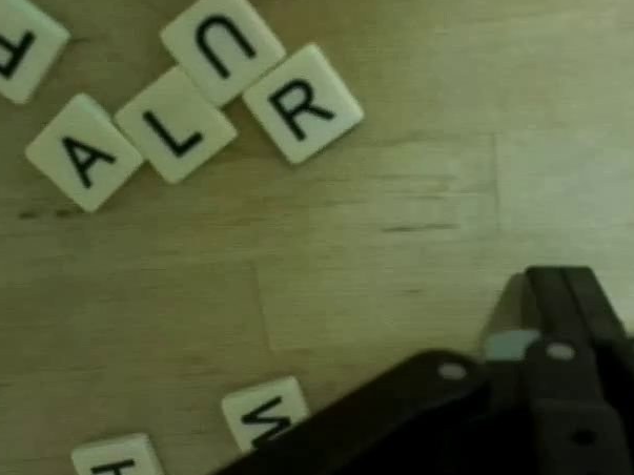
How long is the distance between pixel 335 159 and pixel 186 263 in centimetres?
4.2

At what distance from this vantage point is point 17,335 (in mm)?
192

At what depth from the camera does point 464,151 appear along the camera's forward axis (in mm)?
163

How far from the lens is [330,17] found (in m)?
0.158

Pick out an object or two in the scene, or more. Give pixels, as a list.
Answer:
- tile [510,345]

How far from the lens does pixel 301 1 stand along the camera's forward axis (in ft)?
0.517

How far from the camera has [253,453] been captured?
0.335ft

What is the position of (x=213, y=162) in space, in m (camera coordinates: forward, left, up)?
(0.172, 0.022, 0.016)

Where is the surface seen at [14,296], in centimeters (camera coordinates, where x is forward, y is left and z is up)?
(18.9, 6.9, -1.4)

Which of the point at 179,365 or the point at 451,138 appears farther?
the point at 179,365

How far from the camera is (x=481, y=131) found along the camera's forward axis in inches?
6.34

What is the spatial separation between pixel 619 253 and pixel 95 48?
0.120 m

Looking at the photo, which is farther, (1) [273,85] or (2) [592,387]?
(1) [273,85]

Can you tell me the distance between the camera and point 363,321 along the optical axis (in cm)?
17.9

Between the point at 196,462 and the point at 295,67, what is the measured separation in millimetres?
102

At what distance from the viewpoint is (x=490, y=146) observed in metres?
0.162

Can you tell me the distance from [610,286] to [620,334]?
0.040 meters

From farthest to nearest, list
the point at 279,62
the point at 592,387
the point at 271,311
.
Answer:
the point at 271,311, the point at 279,62, the point at 592,387
